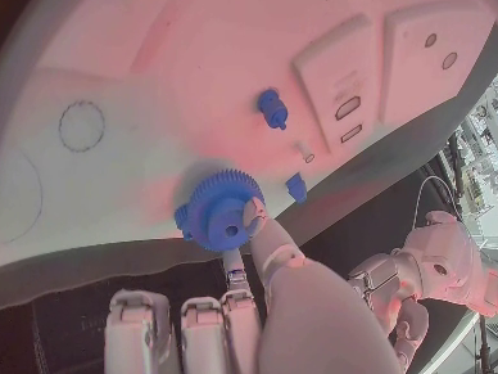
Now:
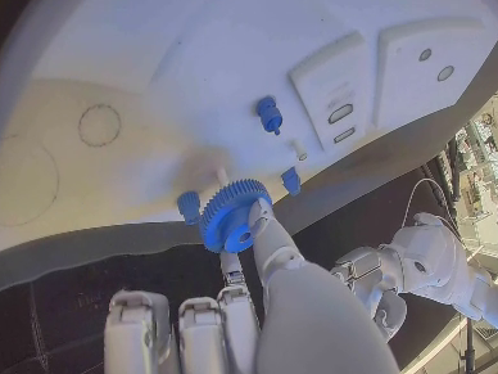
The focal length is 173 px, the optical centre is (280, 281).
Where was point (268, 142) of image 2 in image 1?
[272, 143]
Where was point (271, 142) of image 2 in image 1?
[275, 143]
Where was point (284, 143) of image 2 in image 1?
[288, 144]
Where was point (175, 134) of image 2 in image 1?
[168, 135]
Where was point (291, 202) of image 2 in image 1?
[298, 211]
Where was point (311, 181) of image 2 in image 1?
[318, 187]
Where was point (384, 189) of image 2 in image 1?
[389, 193]
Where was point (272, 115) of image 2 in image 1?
[276, 107]
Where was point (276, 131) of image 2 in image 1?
[282, 126]
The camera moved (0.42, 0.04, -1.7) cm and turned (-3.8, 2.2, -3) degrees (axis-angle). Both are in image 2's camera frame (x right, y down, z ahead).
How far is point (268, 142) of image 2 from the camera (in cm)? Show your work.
Match in image 1: (272, 143)
Lens distortion: too large to triangulate
Estimated depth ≈ 13.5 cm
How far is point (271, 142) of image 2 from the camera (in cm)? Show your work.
Match in image 1: (275, 143)
Lens distortion: too large to triangulate
Estimated depth ≈ 13.6 cm
